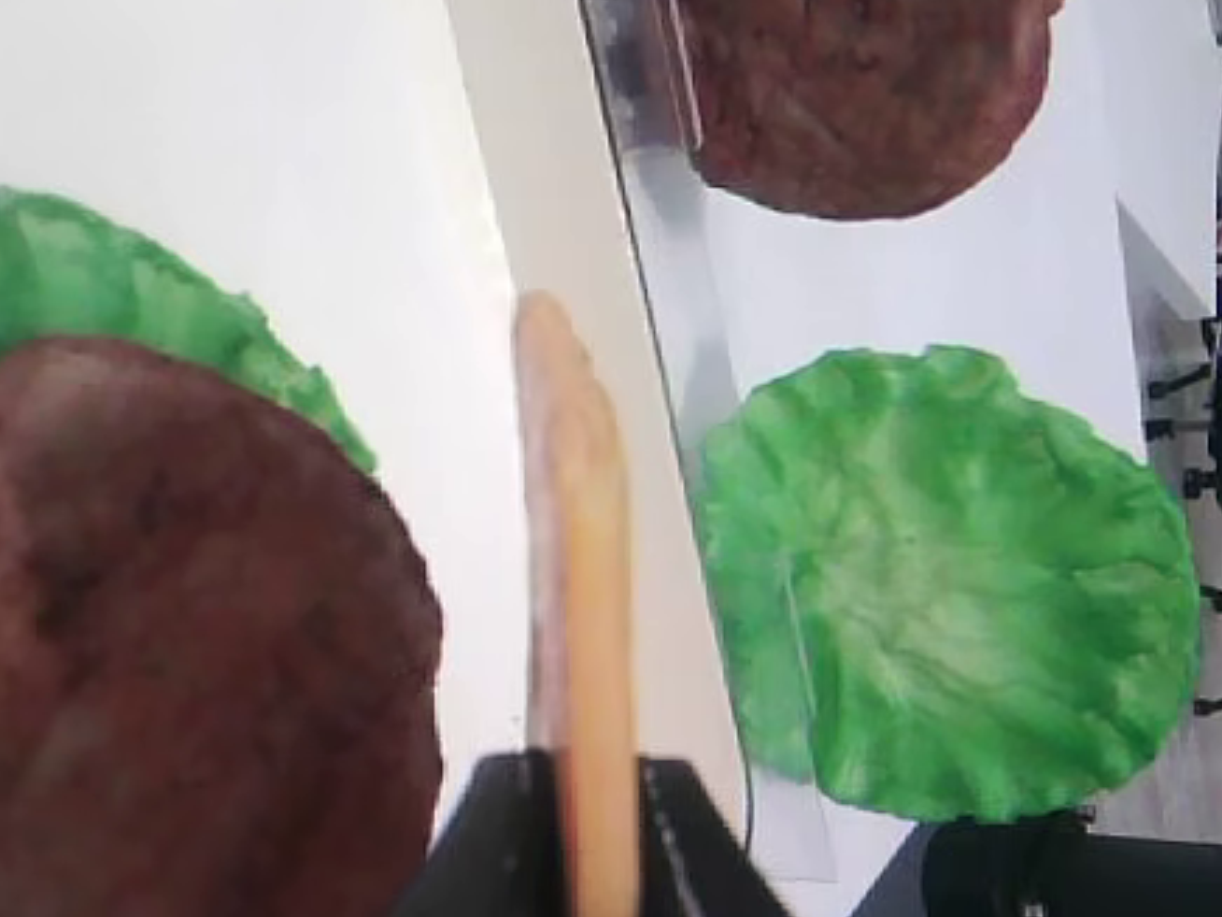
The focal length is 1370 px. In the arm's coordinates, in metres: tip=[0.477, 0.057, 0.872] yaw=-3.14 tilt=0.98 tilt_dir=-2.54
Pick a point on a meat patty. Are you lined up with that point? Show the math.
Meat patty: pixel (88, 755)
Going straight down, the gripper lands at: (210, 783)
Gap right in the image ≈ -0.016 m
Gap up in the image ≈ 0.005 m
Image right, in the arm's axes = (cos(yaw), sin(yaw)) = (cos(-3.14), sin(-3.14)) = (-1.000, -0.002)
Image up, in the arm's axes = (-sin(yaw), cos(yaw)) = (0.002, -1.000)
Move = gap right × image right + gap up × image up = -0.016 × (-1.000, -0.002) + 0.005 × (0.002, -1.000) = (0.016, -0.005) m
New position = tip + move = (0.477, 0.057) + (0.016, -0.005) = (0.493, 0.052) m
Length of the move = √(0.016² + (-0.005)²) = 0.017 m
Lined up (within 0.02 m)? 0.017 < 0.02, so yes
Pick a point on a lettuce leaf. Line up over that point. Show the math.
Lettuce leaf: pixel (954, 584)
Going straight down, the gripper lands at: (210, 783)
Gap right in the image ≈ 0.199 m
Gap up in the image ≈ 0.030 m
Image right, in the arm's axes = (cos(yaw), sin(yaw)) = (cos(-3.14), sin(-3.14)) = (-1.000, -0.002)
Image up, in the arm's axes = (-sin(yaw), cos(yaw)) = (0.002, -1.000)
Move = gap right × image right + gap up × image up = 0.199 × (-1.000, -0.002) + 0.030 × (0.002, -1.000) = (-0.199, -0.030) m
New position = tip + move = (0.477, 0.057) + (-0.199, -0.030) = (0.278, 0.027) m
Length of the move = √((-0.199)² + (-0.030)²) = 0.201 m
Already lined up (within 0.02 m)? 0.201 ≥ 0.02, so no
